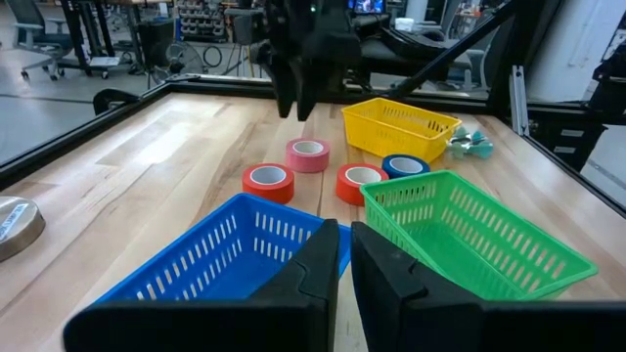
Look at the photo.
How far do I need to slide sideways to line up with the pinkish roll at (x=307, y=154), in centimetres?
2.2 centimetres to the left.
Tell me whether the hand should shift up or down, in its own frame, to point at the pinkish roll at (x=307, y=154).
Down.
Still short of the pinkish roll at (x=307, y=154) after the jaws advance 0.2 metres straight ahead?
Yes.
